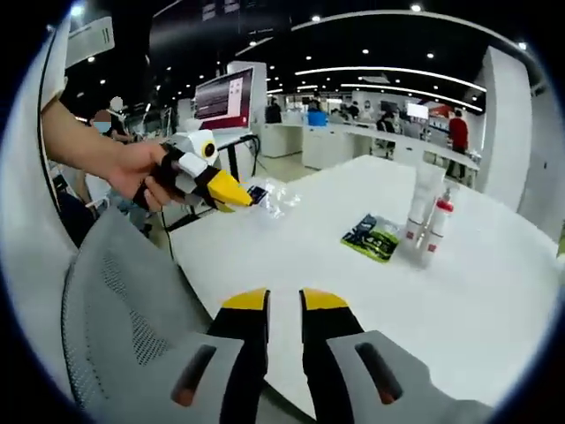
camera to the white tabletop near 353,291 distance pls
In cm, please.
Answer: I'd estimate 27.0cm.
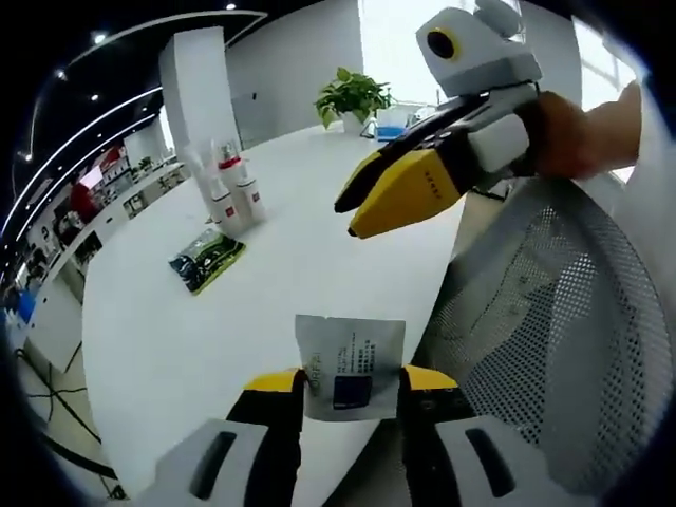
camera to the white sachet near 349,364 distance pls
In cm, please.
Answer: I'd estimate 10.2cm.
